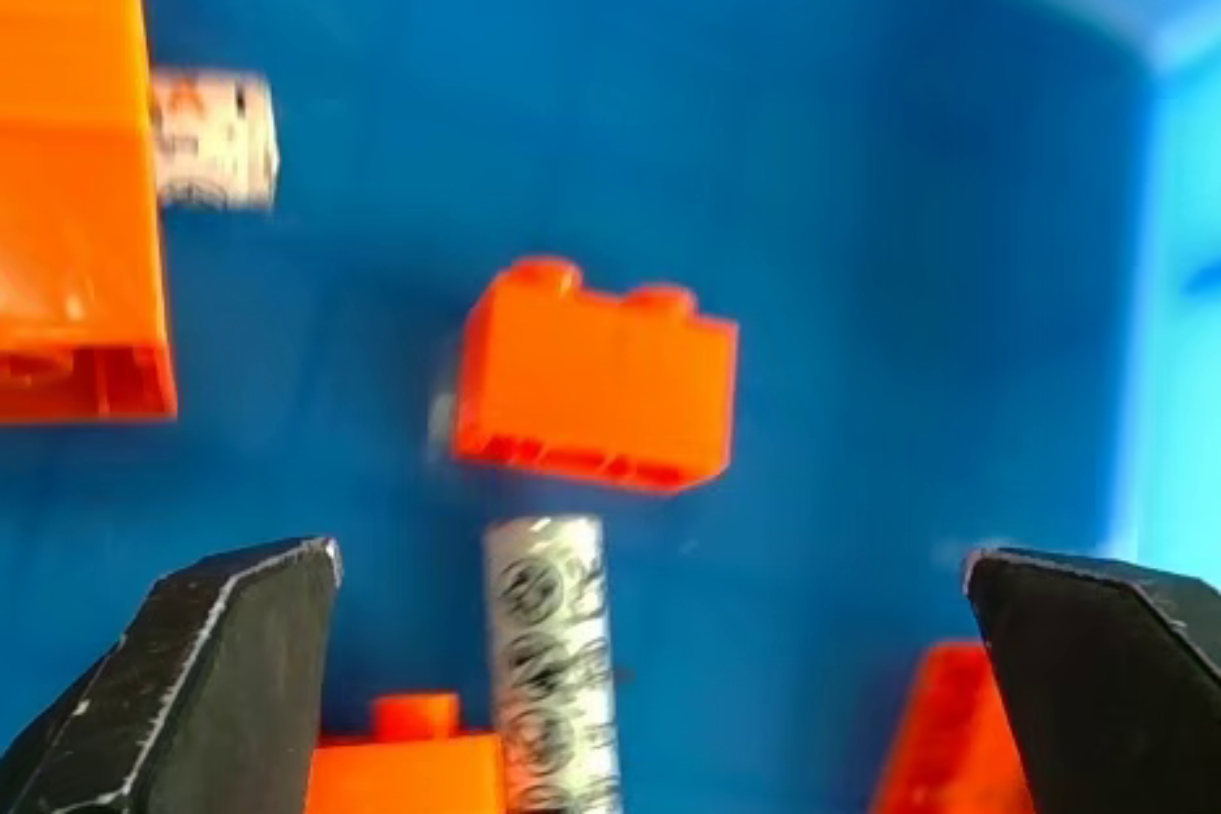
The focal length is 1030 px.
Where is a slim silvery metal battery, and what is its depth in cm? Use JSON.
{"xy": [546, 564], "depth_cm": 11.5}
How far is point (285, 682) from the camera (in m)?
0.094
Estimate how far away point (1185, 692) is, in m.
0.070
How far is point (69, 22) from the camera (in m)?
0.085
